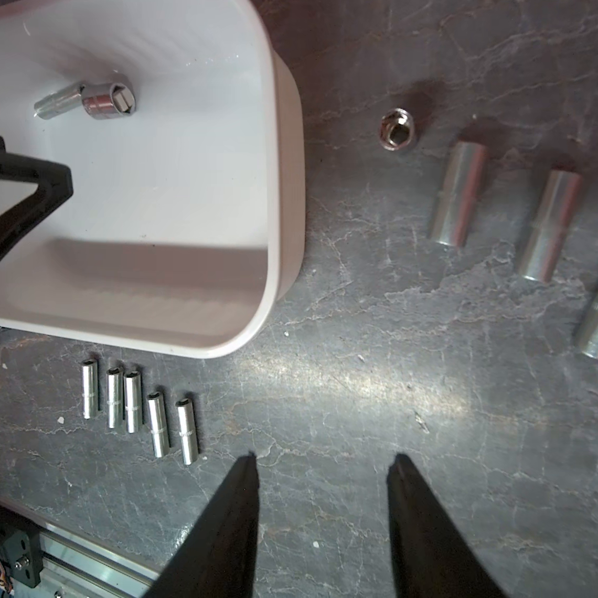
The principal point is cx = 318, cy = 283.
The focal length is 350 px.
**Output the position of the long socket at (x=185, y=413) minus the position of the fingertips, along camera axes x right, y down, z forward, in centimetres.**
(-10.0, 4.4, 17.0)

